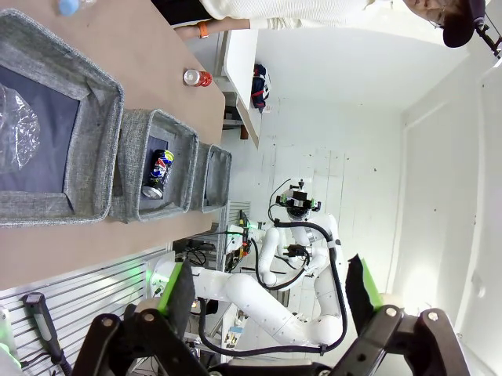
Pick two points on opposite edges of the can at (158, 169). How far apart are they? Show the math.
True span ≈ 12.0 cm
Endpoints: (150, 198), (165, 150)
Span in pixels = sqrt((165 - 150)^2 + (198 - 150)^2) = 50 px
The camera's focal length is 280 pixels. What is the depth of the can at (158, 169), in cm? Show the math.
Distance = focal length * true span / span in pixels = 280 * 12.0 / 50 = 67.2 cm
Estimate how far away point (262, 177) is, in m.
3.684
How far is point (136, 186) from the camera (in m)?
0.487
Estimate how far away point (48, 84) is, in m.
0.316
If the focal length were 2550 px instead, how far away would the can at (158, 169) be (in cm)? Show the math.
Distance = focal length * true span / span in pixels = 2550 * 12.0 / 50 = 612.0 cm
